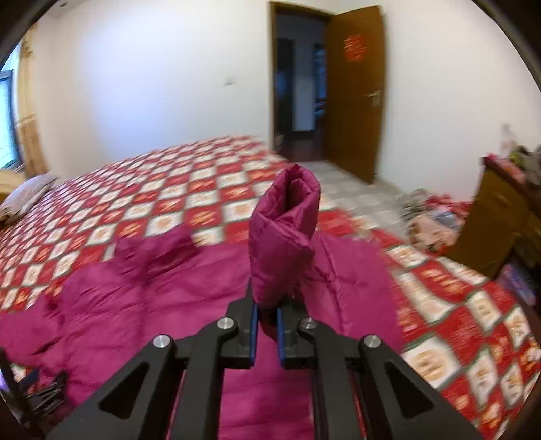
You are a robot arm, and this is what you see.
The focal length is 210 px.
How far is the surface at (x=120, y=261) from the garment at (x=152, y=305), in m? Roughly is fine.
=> I get 0.13 meters.
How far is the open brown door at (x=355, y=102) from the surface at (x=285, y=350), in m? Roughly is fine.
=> I get 2.39 meters.
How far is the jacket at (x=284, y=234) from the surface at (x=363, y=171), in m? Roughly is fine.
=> I get 2.32 meters.
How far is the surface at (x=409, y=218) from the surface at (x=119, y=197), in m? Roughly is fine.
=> I get 1.82 meters.
